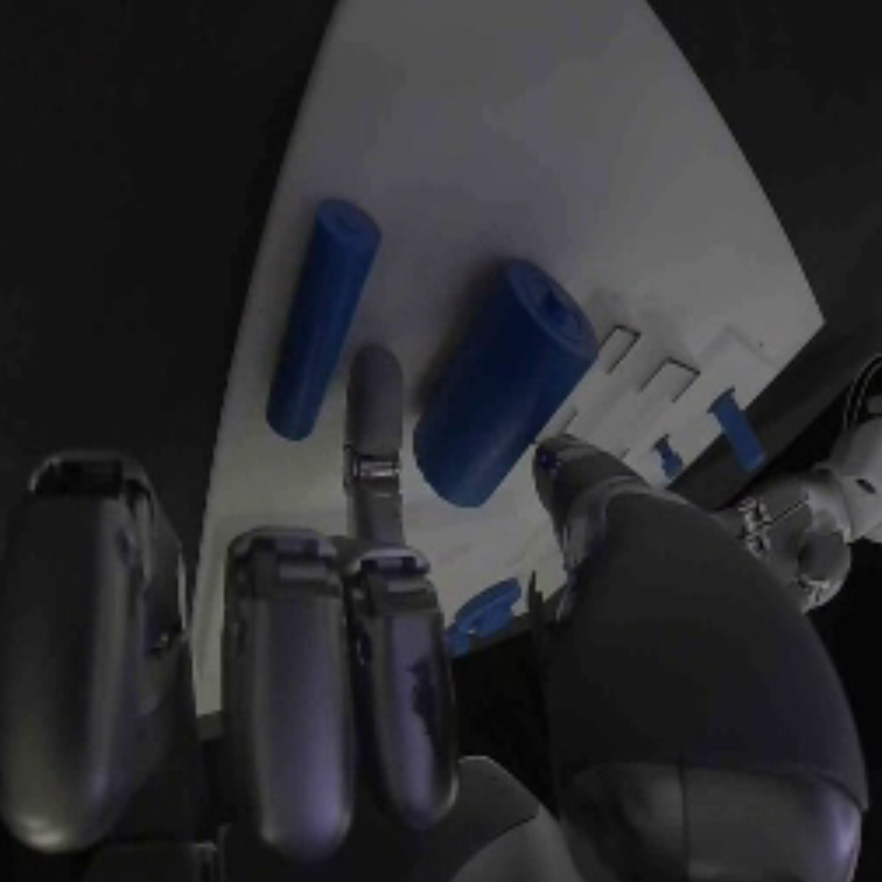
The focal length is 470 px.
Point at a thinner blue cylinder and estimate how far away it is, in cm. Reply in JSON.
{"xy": [327, 320], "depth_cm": 8.9}
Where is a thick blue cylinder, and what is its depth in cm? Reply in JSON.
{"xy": [498, 376], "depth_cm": 10.7}
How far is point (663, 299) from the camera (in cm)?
14.7
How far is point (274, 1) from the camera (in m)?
0.054
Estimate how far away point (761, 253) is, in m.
0.154
